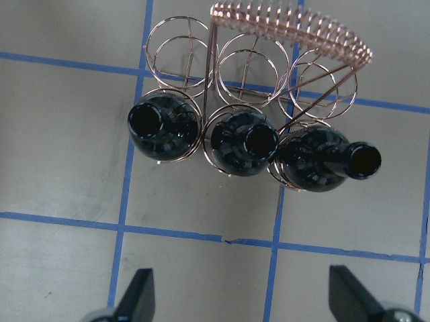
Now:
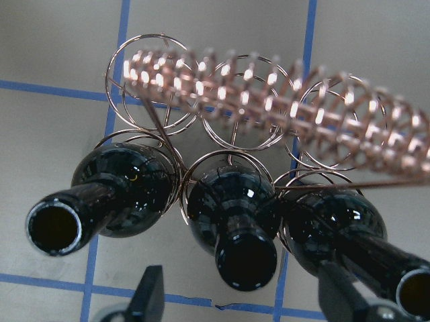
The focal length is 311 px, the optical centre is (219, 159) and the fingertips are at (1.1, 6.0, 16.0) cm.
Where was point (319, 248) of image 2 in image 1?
[306, 165]
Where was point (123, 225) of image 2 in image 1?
[167, 149]
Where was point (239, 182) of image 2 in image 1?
[249, 118]
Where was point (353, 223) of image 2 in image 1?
[327, 141]
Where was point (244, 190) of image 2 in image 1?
[254, 122]
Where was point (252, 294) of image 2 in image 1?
[255, 229]
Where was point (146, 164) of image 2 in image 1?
[182, 106]
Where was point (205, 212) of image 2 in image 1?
[225, 140]
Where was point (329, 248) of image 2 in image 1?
[312, 163]
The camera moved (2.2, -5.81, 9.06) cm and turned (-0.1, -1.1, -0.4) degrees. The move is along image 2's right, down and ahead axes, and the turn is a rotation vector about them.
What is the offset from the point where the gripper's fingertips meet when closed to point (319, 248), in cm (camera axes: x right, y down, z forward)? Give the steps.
Same point in image 1: (306, 165)
Lens distortion: small
Corrected for the turn = (306, 165) rotated by (0.1, 1.1, 0.4) degrees = (312, 165)
Disparity in y = 165 - 248 = -83 px
Pixels from centre = 165 - 159 = 6 px
Depth = (focal length * move down - pixels from centre * move ahead) / disparity = (311 * (-5.81) - 6 * 9.06) / (-83) = (-1806.91 - 54.36) / (-83) = -1861.27 / (-83) = 22.4 cm
Right of the camera = (x - centre x) * depth / focal length = (319 - 219) * 22.4 / 311 = 7.2 cm
Down from the camera = (y - centre y) * depth / focal length = (248 - 159) * 22.4 / 311 = 6.4 cm
From the fingertips = (right, down, depth) - fingertips = (7.2, 6.4, 22.4) - (1.1, 6.0, 16.0) = (6.1, 0.4, 6.4) cm
Between the fingers? no
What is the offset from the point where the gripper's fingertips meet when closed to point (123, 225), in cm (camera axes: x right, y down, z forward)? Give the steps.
Same point in image 1: (167, 149)
Lens distortion: small
Corrected for the turn = (167, 149) rotated by (0.1, 1.1, 0.4) degrees = (173, 148)
Disparity in y = 148 - 225 = -77 px
Pixels from centre = 148 - 159 = -11 px
Depth = (focal length * move down - pixels from centre * move ahead) / disparity = (311 * (-5.81) - (-11) * 9.06) / (-77) = (-1806.91 - (-99.66)) / (-77) = -1707.25 / (-77) = 22.2 cm
Right of the camera = (x - centre x) * depth / focal length = (123 - 219) * 22.2 / 311 = -6.9 cm
Down from the camera = (y - centre y) * depth / focal length = (225 - 159) * 22.2 / 311 = 4.7 cm
From the fingertips = (right, down, depth) - fingertips = (-6.9, 4.7, 22.2) - (1.1, 6.0, 16.0) = (-8.0, -1.3, 6.2) cm
Between the fingers? no
